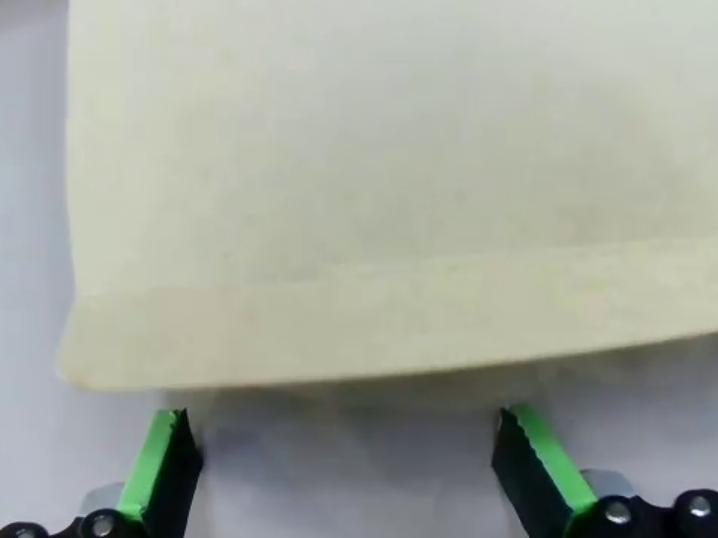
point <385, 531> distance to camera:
14.2 centimeters.
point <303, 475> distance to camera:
14.6 centimeters.
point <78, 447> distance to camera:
15.1 centimeters.
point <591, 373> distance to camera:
14.6 centimeters.
